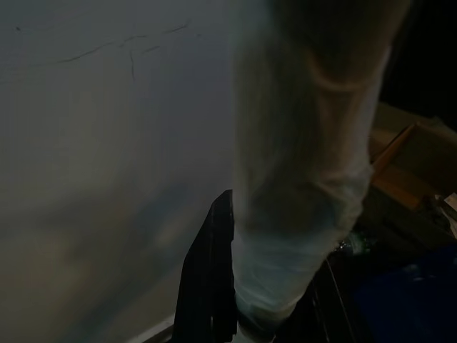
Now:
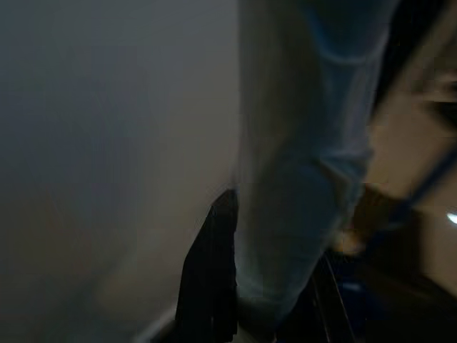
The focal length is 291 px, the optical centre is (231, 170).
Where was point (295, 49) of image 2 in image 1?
on the gripper
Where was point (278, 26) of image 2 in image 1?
on the gripper
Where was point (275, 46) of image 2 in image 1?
on the gripper
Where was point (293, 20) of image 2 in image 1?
on the gripper
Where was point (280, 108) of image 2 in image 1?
on the gripper
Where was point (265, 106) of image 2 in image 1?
on the gripper
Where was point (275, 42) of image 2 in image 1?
on the gripper
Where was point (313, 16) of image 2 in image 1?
on the gripper
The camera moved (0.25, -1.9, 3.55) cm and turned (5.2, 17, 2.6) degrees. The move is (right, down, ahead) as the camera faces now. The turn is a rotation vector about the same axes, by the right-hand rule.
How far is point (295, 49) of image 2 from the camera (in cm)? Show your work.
In image 1: it moves with the camera, so can't triangulate
Estimated depth ≈ 4.4 cm
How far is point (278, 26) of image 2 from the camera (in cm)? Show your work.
In image 1: it moves with the camera, so can't triangulate
Estimated depth ≈ 4.4 cm
